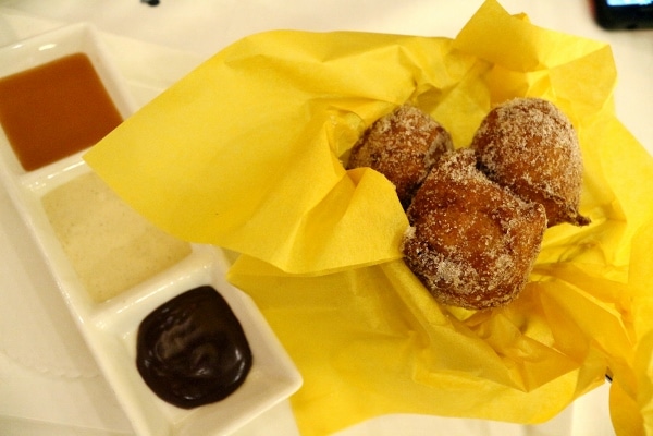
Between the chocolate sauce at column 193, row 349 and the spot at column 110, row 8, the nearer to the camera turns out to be the chocolate sauce at column 193, row 349.
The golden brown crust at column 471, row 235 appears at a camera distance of 11.2 inches.
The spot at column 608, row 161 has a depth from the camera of 13.1 inches.
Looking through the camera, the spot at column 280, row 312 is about 12.7 inches away.
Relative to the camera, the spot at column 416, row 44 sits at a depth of 12.6 inches.
